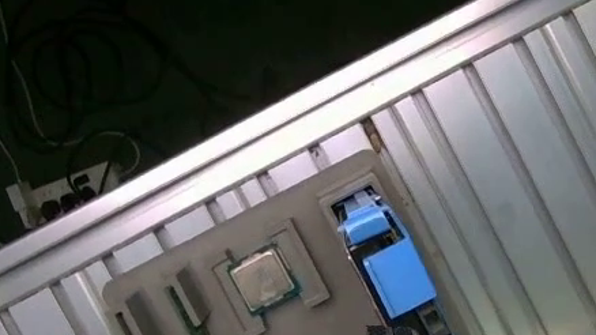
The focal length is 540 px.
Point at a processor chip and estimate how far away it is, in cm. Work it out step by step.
Position in the image: (264, 279)
Edges: (239, 293), (287, 267)
Apparent size = √((287 − 239)² + (293 − 267)²) = 55 px
True size ≈ 3.5 cm
Depth = focal length × true size / apparent size = 540 × 3.5 / 55 = 34.4 cm
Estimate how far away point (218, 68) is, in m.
1.191
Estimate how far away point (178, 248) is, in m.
0.359
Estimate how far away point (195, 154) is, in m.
0.365
